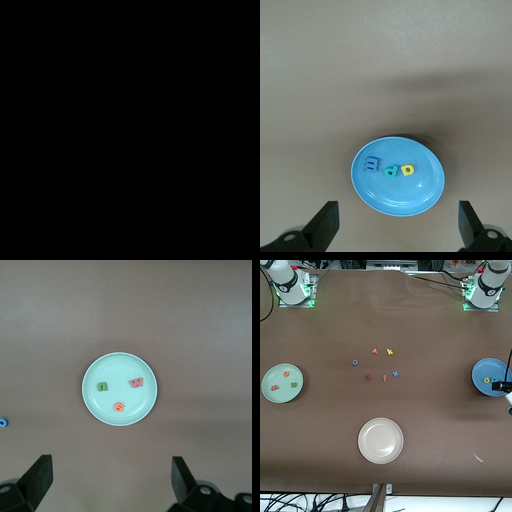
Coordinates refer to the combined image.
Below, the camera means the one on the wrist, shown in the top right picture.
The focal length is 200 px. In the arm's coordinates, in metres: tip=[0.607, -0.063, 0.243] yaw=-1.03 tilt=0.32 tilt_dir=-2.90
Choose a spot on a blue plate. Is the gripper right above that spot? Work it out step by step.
Blue plate: at (400, 199)
Spot straight below the gripper: (419, 110)
Offset right in the picture ≈ -0.044 m
Offset up in the picture ≈ -0.208 m
Picture right, in the arm's axes = (cos(yaw), sin(yaw)) = (cos(-1.03), sin(-1.03)) = (0.515, -0.857)
Picture up, in the arm's axes = (-sin(yaw), cos(yaw)) = (0.857, 0.515)
Move = offset right × picture right + offset up × picture up = -0.044 × (0.515, -0.857) + (-0.208) × (0.857, 0.515) = (-0.201, -0.069) m
Goal = tip + move = (0.607, -0.063) + (-0.201, -0.069) = (0.406, -0.132) m
Length of the move = √((-0.201)² + (-0.069)²) = 0.213 m
Lined up (within 0.02 m)? 0.213 ≥ 0.02, so no
